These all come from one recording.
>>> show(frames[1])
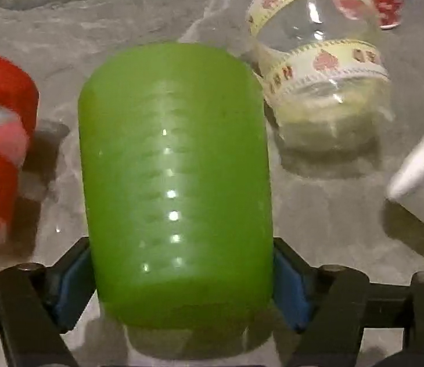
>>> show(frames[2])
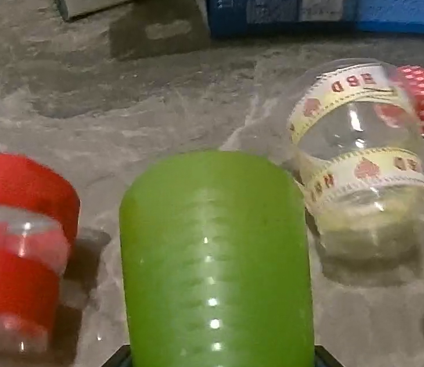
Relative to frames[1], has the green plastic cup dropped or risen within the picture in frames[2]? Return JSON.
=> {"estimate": "dropped"}
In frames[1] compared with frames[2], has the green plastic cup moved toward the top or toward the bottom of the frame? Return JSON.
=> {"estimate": "toward the top"}
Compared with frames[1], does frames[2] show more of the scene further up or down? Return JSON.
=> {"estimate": "up"}
